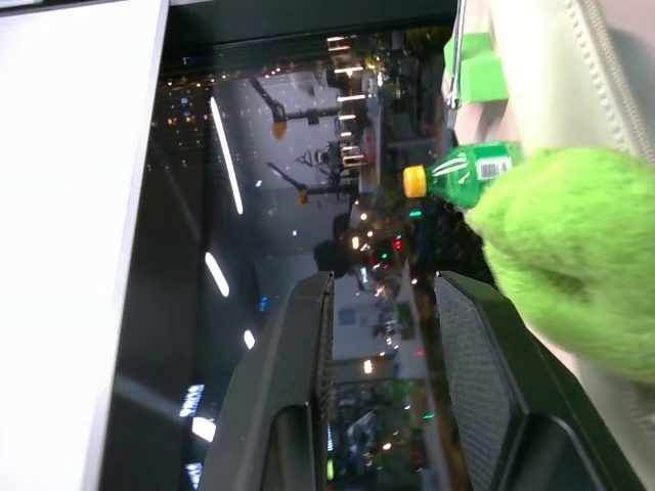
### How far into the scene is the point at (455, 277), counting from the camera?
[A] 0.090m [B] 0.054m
A

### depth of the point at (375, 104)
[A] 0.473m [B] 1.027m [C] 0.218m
B

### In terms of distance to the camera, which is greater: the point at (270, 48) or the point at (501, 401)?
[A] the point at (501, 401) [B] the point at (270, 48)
B

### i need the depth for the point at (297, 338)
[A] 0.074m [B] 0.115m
A

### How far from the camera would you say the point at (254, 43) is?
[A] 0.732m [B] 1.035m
B

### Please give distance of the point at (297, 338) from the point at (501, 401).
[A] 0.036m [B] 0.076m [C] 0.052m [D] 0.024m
A

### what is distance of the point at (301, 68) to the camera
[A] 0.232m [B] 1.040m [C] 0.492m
B

